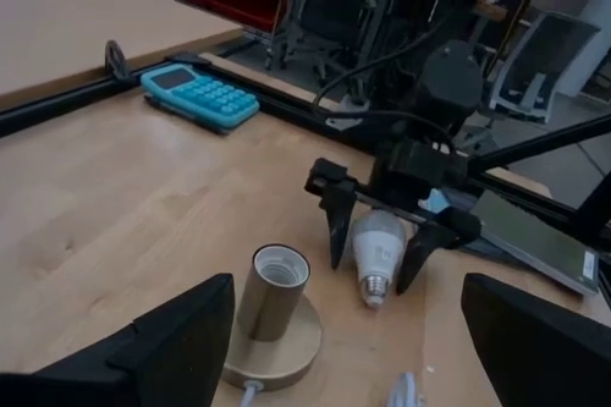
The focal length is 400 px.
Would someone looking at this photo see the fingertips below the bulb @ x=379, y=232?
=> Yes.
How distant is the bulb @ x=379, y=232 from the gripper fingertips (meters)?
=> The bulb @ x=379, y=232 is 0.29 m away.
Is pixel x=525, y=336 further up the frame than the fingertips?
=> No.
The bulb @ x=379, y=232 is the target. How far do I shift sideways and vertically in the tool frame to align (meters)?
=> You'd move 0.06 m to the right and 0.09 m down.
